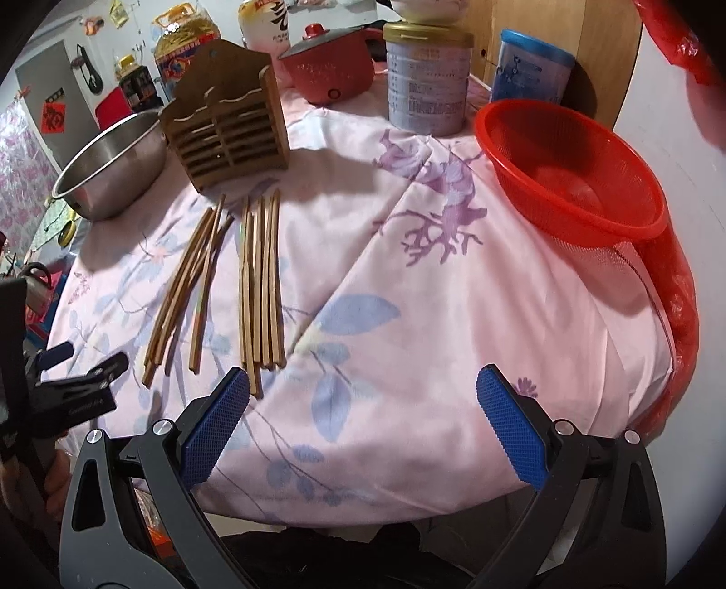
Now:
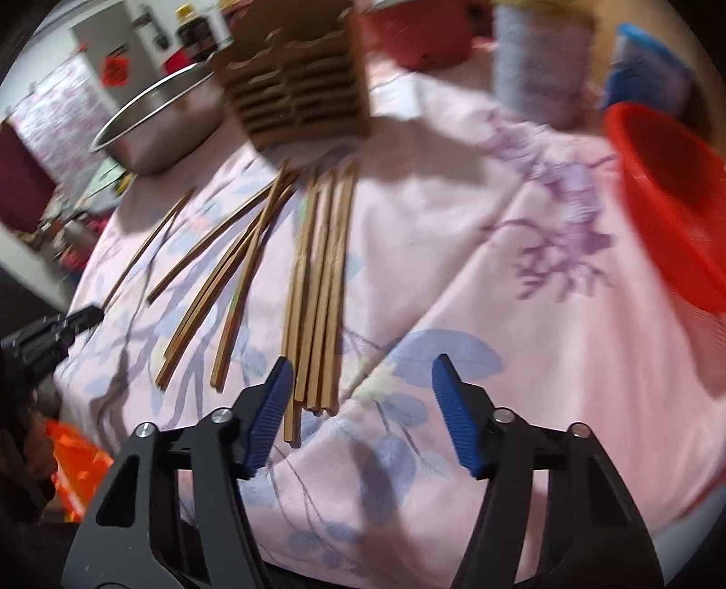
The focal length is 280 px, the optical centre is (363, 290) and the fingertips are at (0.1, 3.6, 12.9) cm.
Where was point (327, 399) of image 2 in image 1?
[277, 356]
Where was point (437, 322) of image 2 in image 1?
[346, 291]
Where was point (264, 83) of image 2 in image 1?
[202, 134]
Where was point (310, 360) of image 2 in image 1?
[261, 333]
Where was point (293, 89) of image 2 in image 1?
[225, 137]
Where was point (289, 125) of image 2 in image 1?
[224, 166]
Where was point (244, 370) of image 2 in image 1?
[214, 352]
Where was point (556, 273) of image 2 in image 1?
[436, 244]
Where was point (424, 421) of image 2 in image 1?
[348, 358]
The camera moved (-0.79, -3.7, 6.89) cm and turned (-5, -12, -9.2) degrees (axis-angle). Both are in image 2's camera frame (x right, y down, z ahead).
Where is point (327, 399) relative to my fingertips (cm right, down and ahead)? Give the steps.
Match in image 1: (277, 356)
Lens distortion: small
With the camera's turn undone = (277, 356) rotated by (5, 12, 9.2) degrees = (332, 319)
Disparity in y = 319 − 399 = -80 px
Pixels from centre = 319 − 290 = 29 px
Depth = (focal length × move down − pixels from centre × move ahead) / disparity = (280 × (-3.7) − 29 × 6.89) / (-80) = (-1036 − 199.81) / (-80) = -1235.81 / (-80) = 15.4 cm
Right of the camera ≈ -2.1 cm
Down from the camera ≈ 6.4 cm
From the fingertips = (right, down, depth) − fingertips = (-2.1, 6.4, 15.4) − (0.1, 3.6, 12.9) = (-2.2, 2.8, 2.5) cm
Is that point where the fingertips would close? no
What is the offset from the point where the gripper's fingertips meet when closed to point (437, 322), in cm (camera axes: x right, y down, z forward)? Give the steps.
Match in image 1: (346, 291)
Lens distortion: small
With the camera's turn undone = (346, 291) rotated by (5, 12, 9.2) degrees = (407, 268)
Disparity in y = 268 − 322 = -54 px
Pixels from centre = 268 − 290 = -22 px
Depth = (focal length × move down − pixels from centre × move ahead) / disparity = (280 × (-3.7) − (-22) × 6.89) / (-54) = (-1036 − (-151.58)) / (-54) = -884.42 / (-54) = 16.4 cm
Right of the camera = (x − centre x) × depth / focal length = (437 − 363) × 16.4 / 280 = 4.3 cm
Down from the camera = (y − centre y) × depth / focal length = (322 − 290) × 16.4 / 280 = 1.9 cm
From the fingertips = (right, down, depth) − fingertips = (4.3, 1.9, 16.4) − (0.1, 3.6, 12.9) = (4.2, -1.7, 3.5) cm
Is that point where the fingertips would close? no
